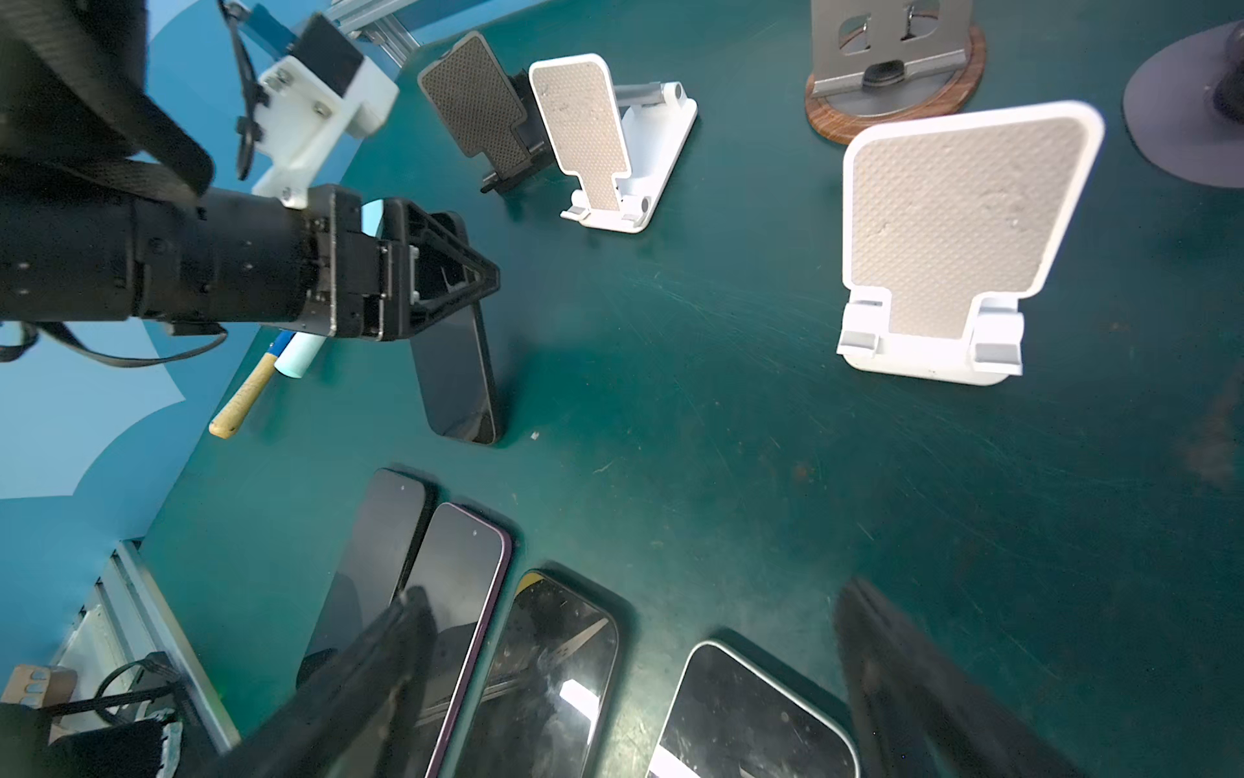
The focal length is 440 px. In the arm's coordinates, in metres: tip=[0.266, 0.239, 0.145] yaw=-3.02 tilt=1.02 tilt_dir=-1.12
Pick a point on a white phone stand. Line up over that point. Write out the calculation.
White phone stand: at (619, 155)
Where the gripper would land: (751, 598)
Gap right in the picture ≈ -0.042 m
Gap up in the picture ≈ 0.241 m
Picture right, in the arm's axes = (cos(yaw), sin(yaw)) = (cos(-3.02), sin(-3.02)) = (-0.993, -0.121)
Picture up, in the arm's axes = (-sin(yaw), cos(yaw)) = (0.121, -0.993)
Move = gap right × picture right + gap up × picture up = -0.042 × (-0.993, -0.121) + 0.241 × (0.121, -0.993) = (0.071, -0.234) m
New position = tip + move = (0.266, 0.239) + (0.071, -0.234) = (0.337, 0.005) m
Length of the move = √(0.071² + (-0.234)²) = 0.245 m
Lined up before the move (within 0.02 m)? 0.245 ≥ 0.02, so no
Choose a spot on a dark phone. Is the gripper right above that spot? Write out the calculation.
Dark phone: at (460, 565)
Where the gripper would land: (751, 598)
Gap right in the picture ≈ -0.178 m
Gap up in the picture ≈ 0.018 m
Picture right, in the arm's axes = (cos(yaw), sin(yaw)) = (cos(-3.02), sin(-3.02)) = (-0.993, -0.121)
Picture up, in the arm's axes = (-sin(yaw), cos(yaw)) = (0.121, -0.993)
Move = gap right × picture right + gap up × picture up = -0.178 × (-0.993, -0.121) + 0.018 × (0.121, -0.993) = (0.179, 0.004) m
New position = tip + move = (0.266, 0.239) + (0.179, 0.004) = (0.445, 0.243) m
Length of the move = √(0.179² + 0.004²) = 0.179 m
Lined up (within 0.02 m)? 0.179 ≥ 0.02, so no
